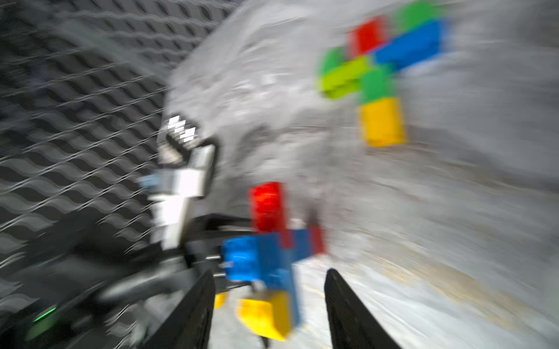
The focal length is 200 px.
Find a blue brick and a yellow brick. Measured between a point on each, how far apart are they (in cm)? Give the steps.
Blue brick: at (301, 235), depth ≈ 22.6 cm
Yellow brick: at (263, 311), depth ≈ 15.9 cm
Gap across the image ≈ 5.6 cm
Depth gap = 22.6 - 15.9 = 6.7 cm
Total distance = sqrt(gap across the image^2 + depth gap^2) = sqrt(5.6^2 + 6.7^2) = 8.7 cm
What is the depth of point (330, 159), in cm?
27.0
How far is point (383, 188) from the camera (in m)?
0.225
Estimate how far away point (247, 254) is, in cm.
17.3
